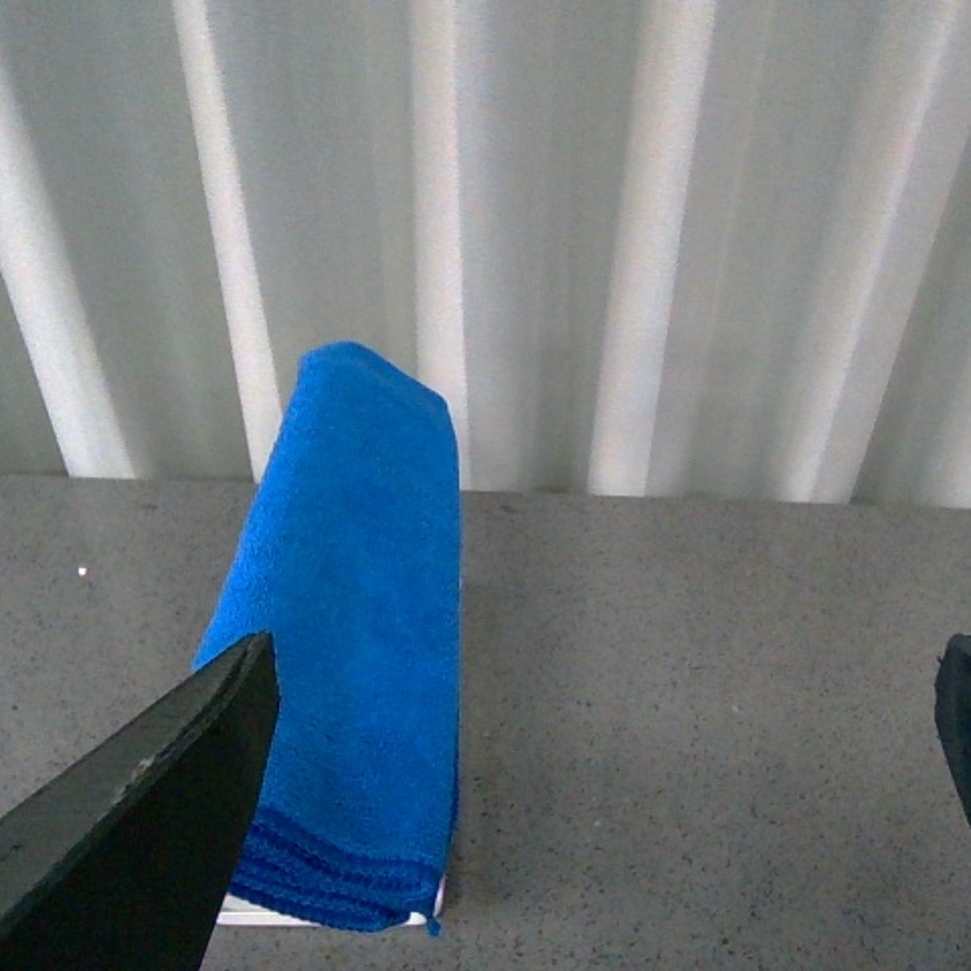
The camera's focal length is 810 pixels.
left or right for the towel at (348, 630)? Left
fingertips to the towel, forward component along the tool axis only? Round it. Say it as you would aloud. Fifteen centimetres
